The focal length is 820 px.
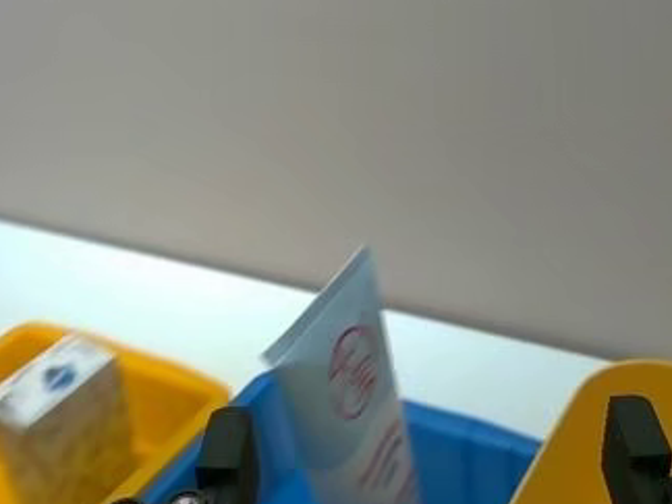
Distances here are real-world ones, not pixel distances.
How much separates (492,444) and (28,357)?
301mm

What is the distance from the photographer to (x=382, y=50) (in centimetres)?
49.9

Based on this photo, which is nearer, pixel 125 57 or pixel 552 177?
pixel 552 177

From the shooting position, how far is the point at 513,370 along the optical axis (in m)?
0.55

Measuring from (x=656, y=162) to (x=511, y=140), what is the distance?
8.5 cm

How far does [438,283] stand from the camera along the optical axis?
0.57m

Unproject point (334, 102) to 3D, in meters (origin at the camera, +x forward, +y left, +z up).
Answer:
(0.539, 0.000, 0.095)

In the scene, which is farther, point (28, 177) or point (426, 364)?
point (28, 177)

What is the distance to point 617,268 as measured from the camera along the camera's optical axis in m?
0.48

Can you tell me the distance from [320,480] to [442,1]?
277mm

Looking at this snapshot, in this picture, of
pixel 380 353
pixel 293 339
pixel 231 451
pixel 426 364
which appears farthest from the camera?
pixel 426 364

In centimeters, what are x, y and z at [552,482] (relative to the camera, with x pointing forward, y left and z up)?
(31.6, -8.7, -9.3)

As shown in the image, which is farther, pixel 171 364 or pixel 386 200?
pixel 386 200

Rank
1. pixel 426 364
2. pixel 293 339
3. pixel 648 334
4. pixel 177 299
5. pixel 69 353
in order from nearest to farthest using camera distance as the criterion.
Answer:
pixel 293 339, pixel 69 353, pixel 648 334, pixel 426 364, pixel 177 299

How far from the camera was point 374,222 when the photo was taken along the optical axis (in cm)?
57.6

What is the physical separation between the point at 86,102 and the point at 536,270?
384 mm

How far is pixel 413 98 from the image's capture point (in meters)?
0.50

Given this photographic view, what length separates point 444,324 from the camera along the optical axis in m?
0.59

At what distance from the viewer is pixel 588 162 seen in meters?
0.46

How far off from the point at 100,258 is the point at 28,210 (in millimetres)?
117

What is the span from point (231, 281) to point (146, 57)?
184mm

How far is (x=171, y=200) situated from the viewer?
26.92 inches

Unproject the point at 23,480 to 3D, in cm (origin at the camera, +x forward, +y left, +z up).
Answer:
(41.6, 15.8, -11.6)
